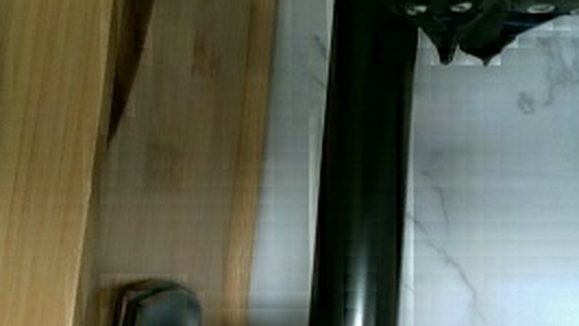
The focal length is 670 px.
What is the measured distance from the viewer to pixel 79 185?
0.119 m

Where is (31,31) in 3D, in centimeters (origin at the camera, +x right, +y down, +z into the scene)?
(-4.6, -2.4, 12.5)

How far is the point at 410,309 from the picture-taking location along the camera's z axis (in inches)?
8.64

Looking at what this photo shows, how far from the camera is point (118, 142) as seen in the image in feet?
0.427

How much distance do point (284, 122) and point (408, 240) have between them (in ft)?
0.198

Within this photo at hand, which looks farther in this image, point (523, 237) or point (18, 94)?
point (523, 237)

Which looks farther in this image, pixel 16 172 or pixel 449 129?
pixel 449 129

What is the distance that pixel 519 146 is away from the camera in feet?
0.708

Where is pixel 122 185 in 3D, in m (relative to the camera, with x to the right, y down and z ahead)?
(-0.032, 0.005, 0.134)

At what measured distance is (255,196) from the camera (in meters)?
0.231

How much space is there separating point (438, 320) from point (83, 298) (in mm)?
133

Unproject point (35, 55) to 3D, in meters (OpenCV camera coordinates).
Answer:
(-0.045, -0.019, 0.124)

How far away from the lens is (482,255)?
0.215 meters

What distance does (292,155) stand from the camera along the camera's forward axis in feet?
0.774

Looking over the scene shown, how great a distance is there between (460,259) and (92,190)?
0.444 ft

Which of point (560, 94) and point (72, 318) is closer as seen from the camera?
point (72, 318)

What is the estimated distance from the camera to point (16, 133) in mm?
122

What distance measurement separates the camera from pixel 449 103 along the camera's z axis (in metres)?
0.224

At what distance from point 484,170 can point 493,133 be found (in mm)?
13

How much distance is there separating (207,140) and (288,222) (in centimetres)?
5.6

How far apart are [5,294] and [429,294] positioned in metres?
0.140
